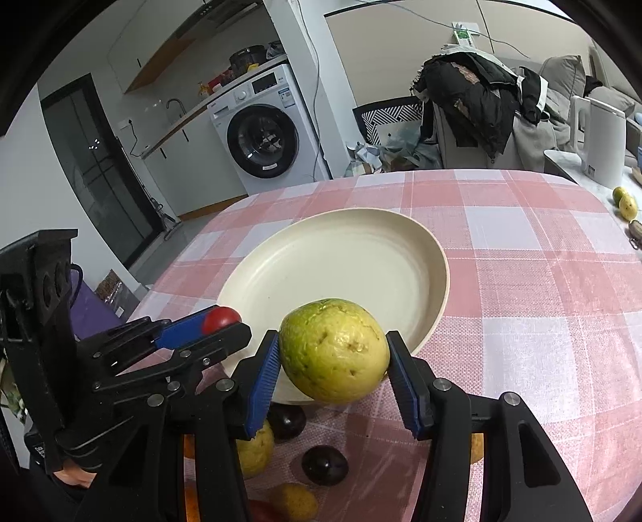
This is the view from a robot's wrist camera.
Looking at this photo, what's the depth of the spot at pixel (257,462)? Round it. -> Maybe 10 centimeters.
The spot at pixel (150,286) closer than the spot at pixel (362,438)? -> Nope.
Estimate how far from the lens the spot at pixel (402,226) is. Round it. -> 21 centimeters from the camera.
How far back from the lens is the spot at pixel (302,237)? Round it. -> Its depth is about 27 centimeters.
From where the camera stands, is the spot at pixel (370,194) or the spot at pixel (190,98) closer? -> The spot at pixel (370,194) is nearer the lens.
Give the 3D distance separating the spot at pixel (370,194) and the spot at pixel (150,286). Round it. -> My estimate is 175 centimeters.
